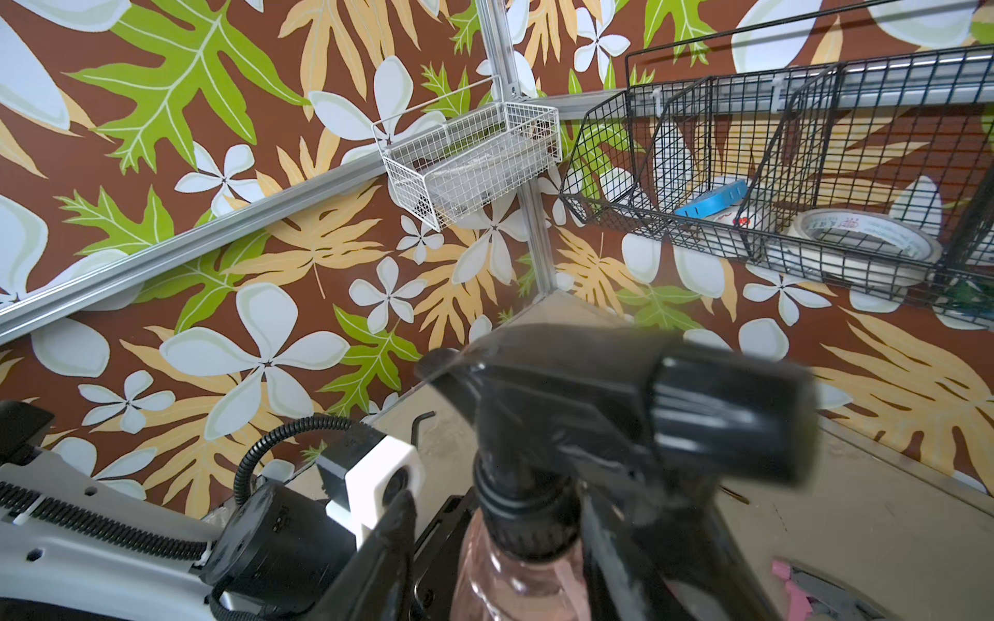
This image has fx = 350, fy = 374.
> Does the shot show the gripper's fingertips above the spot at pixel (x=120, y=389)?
no
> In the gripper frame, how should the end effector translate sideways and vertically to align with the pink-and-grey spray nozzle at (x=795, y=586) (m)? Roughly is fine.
0.30 metres right, 0.30 metres down
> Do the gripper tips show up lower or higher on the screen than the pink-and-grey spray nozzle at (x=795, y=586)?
higher
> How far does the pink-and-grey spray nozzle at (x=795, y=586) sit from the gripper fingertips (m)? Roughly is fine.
about 0.44 metres
